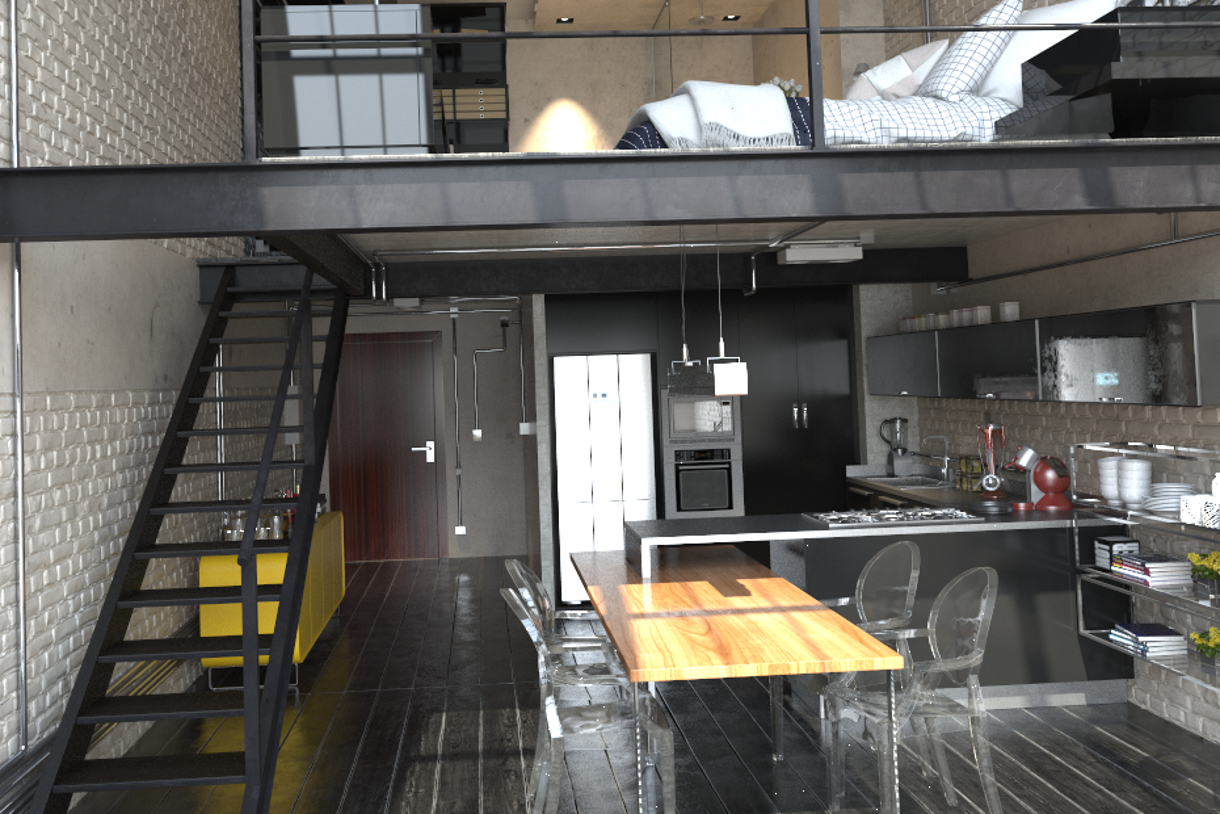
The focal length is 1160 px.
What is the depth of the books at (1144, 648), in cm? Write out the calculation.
Opposite edges: (1110, 641), (1186, 643)
Physical size ≈ 34.6 cm
Apparent size = √((1186 - 1110)² + (643 - 641)²) = 76 px
Depth = focal length · physical size / apparent size = 1160 · 34.6 / 76 = 528.1 cm
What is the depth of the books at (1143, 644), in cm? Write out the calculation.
Opposite edges: (1110, 641), (1186, 646)
Physical size ≈ 34.5 cm
Apparent size = √((1186 - 1110)² + (646 - 641)²) = 76 px
Depth = focal length · physical size / apparent size = 1160 · 34.5 / 76 = 526.6 cm
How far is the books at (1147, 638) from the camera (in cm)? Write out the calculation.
Opposite edges: (1110, 630), (1184, 637)
Physical size ≈ 34.0 cm
Apparent size = √((1184 - 1110)² + (637 - 630)²) = 74 px
Depth = focal length · physical size / apparent size = 1160 · 34.0 / 74 = 533.0 cm
